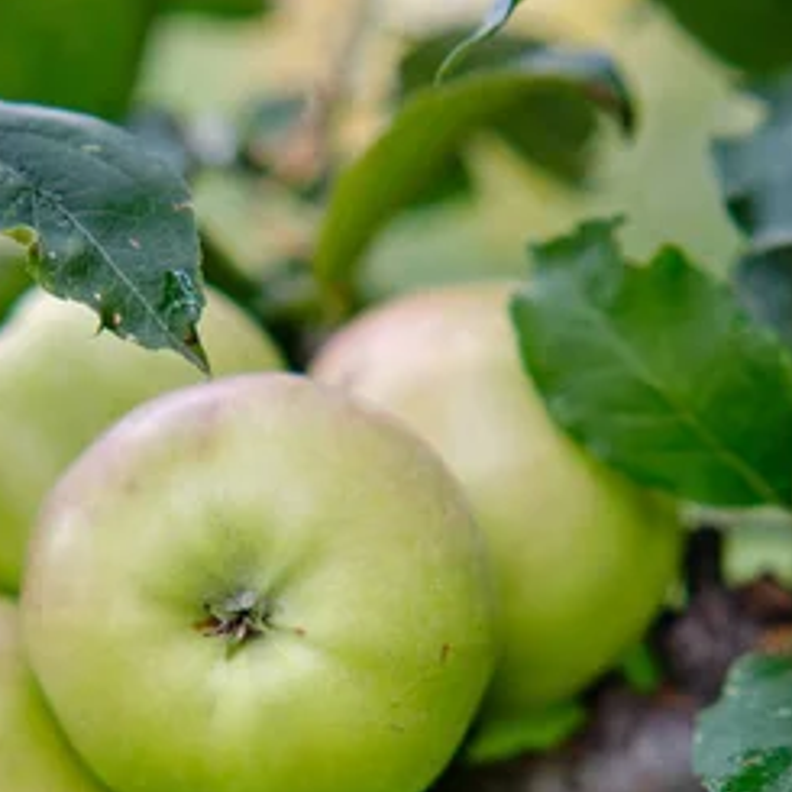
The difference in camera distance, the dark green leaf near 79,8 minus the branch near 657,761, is 6.7 centimeters.
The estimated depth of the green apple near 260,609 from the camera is 36.5 centimeters.
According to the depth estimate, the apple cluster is 36.5 centimeters from the camera.
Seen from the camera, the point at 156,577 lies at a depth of 36.5 centimeters.
